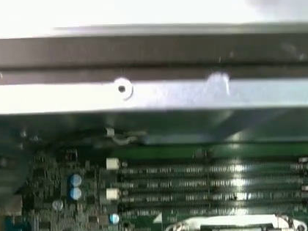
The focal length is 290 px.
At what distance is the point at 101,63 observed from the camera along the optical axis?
0.225ft

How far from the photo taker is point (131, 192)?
205 millimetres

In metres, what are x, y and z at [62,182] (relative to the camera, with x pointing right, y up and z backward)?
(-0.066, -0.049, -0.203)

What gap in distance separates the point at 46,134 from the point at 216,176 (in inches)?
4.95

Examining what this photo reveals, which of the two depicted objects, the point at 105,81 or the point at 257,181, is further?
the point at 257,181

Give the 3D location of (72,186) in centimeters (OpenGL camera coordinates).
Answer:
(-5.8, -5.1, -20.1)

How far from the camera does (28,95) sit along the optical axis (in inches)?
2.60

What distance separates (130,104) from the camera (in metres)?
0.068

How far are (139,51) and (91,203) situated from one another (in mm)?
158

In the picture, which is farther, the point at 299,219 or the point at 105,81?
the point at 299,219

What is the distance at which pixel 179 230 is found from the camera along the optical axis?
0.203 meters

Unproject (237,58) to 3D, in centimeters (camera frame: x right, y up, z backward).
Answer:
(1.9, 1.3, -7.2)

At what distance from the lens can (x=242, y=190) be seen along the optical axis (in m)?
0.214

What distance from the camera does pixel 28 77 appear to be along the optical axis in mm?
67

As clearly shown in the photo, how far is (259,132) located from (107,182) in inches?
4.12

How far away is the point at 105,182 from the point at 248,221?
0.346ft

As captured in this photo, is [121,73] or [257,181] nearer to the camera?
[121,73]

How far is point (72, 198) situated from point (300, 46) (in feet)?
0.576

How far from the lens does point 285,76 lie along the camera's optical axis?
0.074m

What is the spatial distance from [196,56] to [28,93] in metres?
0.040

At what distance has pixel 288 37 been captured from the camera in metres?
0.074
